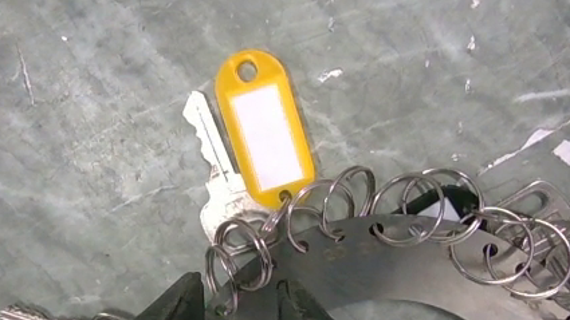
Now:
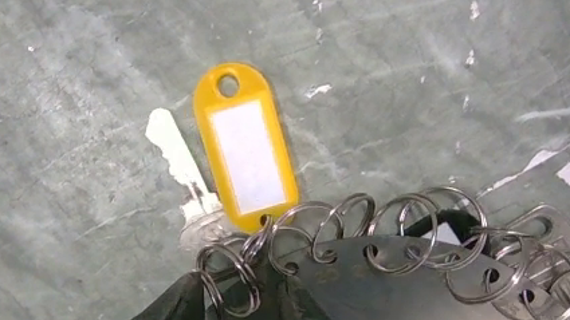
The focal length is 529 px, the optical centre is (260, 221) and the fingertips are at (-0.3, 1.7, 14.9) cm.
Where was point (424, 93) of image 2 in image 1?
[428, 76]
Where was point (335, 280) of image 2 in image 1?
[344, 257]
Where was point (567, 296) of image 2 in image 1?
[562, 267]
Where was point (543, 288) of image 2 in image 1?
[538, 260]
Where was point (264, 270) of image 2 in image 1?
[277, 248]
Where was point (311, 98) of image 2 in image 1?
[324, 82]
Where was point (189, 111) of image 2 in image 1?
[212, 95]
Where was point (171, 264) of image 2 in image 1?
[193, 238]
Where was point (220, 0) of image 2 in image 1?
out of view
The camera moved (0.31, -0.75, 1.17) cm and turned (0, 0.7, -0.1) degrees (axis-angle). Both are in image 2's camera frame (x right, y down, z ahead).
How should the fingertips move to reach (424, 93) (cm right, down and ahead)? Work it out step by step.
Same point in image 1: (428, 76)
Lens distortion: small
With the camera's turn undone = (428, 76) rotated by (0, -0.7, 0.1) degrees = (421, 77)
Parallax in y = 77 - 93 = -16 px
Pixels from centre = 77 - 221 = -144 px
Depth = (focal length × move down - pixels from centre × move ahead) / parallax = (529 × (-0.75) - (-144) × 1.17) / (-16) = (-396.75 - (-168.48)) / (-16) = -228.27 / (-16) = 14.3 cm
Right of the camera = (x - centre x) × depth / focal length = (424 - 260) × 14.3 / 529 = 4.4 cm
Down from the camera = (y - centre y) × depth / focal length = (93 - 221) × 14.3 / 529 = -3.5 cm
Offset = (right, down, depth) - fingertips = (4.4, -3.5, 14.3) - (-0.3, 1.7, 14.9) = (4.7, -5.2, -0.6) cm
Between the fingers? no
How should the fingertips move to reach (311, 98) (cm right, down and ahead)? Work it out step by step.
Same point in image 1: (324, 82)
Lens distortion: small
With the camera's turn undone = (324, 82) rotated by (0, -0.7, 0.1) degrees = (318, 82)
Parallax in y = 82 - 98 = -16 px
Pixels from centre = 82 - 221 = -139 px
Depth = (focal length × move down - pixels from centre × move ahead) / parallax = (529 × (-0.75) - (-139) × 1.17) / (-16) = (-396.75 - (-162.63)) / (-16) = -234.12 / (-16) = 14.6 cm
Right of the camera = (x - centre x) × depth / focal length = (311 - 260) × 14.6 / 529 = 1.4 cm
Down from the camera = (y - centre y) × depth / focal length = (98 - 221) × 14.6 / 529 = -3.4 cm
Offset = (right, down, depth) - fingertips = (1.4, -3.4, 14.6) - (-0.3, 1.7, 14.9) = (1.7, -5.1, -0.3) cm
Between the fingers? no
